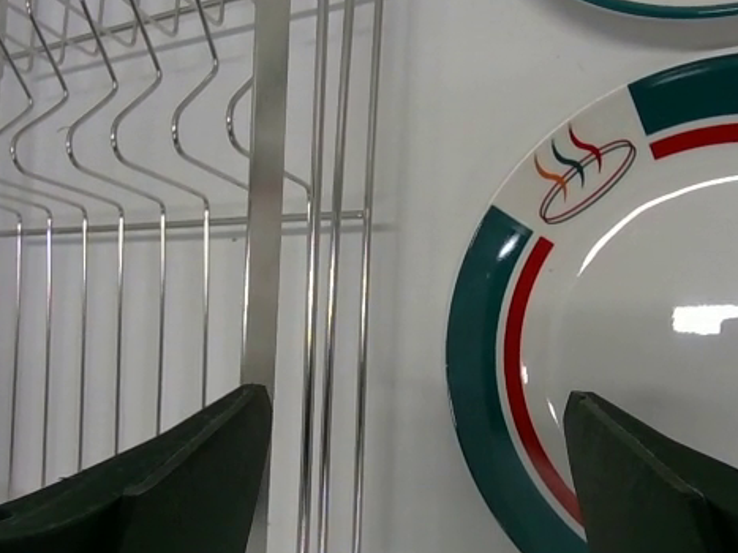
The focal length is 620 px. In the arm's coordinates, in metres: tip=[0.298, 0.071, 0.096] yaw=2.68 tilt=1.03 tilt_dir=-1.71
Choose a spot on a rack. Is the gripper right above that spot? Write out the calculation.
Rack: at (136, 173)
Going straight down, the gripper lands at: (541, 396)
Error right in the picture ≈ -0.234 m
Error up in the picture ≈ 0.125 m
Picture right, in the arm's axes = (cos(yaw), sin(yaw)) = (cos(2.68), sin(2.68)) = (-0.895, 0.445)
Picture up, in the arm's axes = (-sin(yaw), cos(yaw)) = (-0.445, -0.895)
Move = error right * picture right + error up * picture up = -0.234 * (-0.895, 0.445) + 0.125 * (-0.445, -0.895) = (0.154, -0.216) m
Target = tip + move = (0.298, 0.071) + (0.154, -0.216) = (0.452, -0.145) m
Distance to move = sqrt(0.154^2 + (-0.216)^2) = 0.265 m
Lined up (within 0.02 m)? 0.265 >= 0.02, so no
